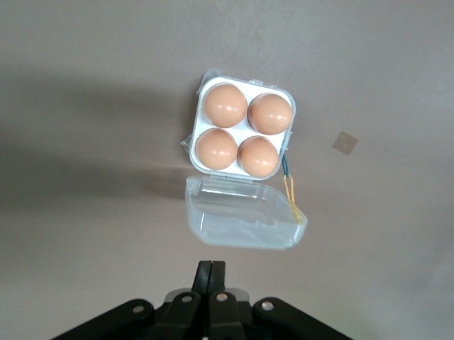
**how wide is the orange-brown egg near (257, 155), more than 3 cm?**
Yep.

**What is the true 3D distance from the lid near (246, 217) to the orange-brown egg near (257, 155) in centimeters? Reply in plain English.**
The distance from the lid near (246, 217) to the orange-brown egg near (257, 155) is 7.5 cm.

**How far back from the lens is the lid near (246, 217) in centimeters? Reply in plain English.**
The estimated depth of the lid near (246, 217) from the camera is 22.7 cm.

